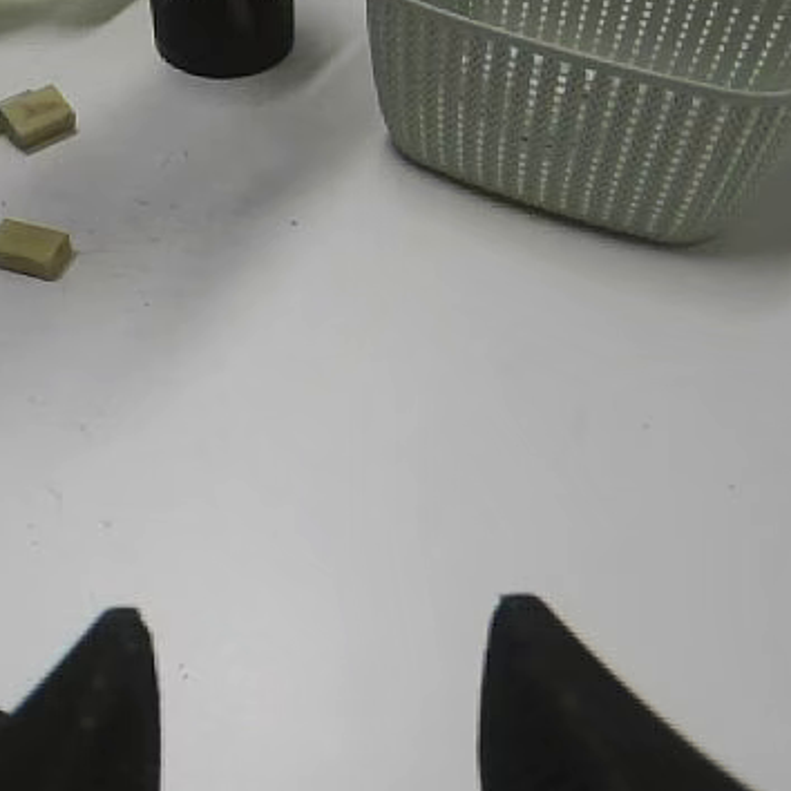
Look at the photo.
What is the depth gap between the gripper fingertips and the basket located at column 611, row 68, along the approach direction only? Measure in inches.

14.4 inches

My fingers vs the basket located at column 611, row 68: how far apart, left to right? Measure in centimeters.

right by 12.2 centimeters

